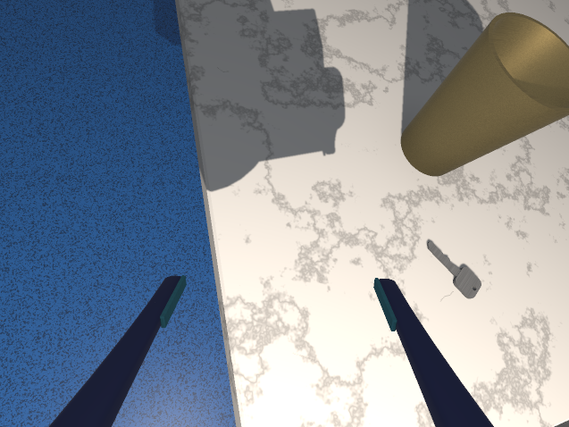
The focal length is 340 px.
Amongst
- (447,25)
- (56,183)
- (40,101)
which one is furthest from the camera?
(40,101)

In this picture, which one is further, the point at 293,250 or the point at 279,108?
the point at 279,108

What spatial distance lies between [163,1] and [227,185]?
1.096 meters

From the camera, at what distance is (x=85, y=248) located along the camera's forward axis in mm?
750

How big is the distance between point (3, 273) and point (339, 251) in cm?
76.6

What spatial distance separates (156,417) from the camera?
26.71 inches

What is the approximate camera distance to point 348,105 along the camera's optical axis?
29.8 cm

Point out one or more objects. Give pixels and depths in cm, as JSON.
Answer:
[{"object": "cup", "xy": [492, 96], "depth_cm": 20.6}, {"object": "key", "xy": [461, 274], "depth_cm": 26.4}]

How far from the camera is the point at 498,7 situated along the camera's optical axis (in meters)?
0.429

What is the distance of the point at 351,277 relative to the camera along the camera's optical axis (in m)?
0.240

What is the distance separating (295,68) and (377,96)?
80mm

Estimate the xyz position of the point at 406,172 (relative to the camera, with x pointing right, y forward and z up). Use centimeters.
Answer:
(10.5, 28.9, 3.5)

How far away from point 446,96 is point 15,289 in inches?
32.83

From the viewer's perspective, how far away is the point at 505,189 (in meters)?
0.316

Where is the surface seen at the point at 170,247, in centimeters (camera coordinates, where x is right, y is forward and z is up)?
(-27.1, 80.1, -8.2)

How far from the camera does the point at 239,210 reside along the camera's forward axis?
0.234m

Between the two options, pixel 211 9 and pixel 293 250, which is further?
pixel 211 9

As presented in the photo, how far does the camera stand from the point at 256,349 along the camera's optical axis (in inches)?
8.10
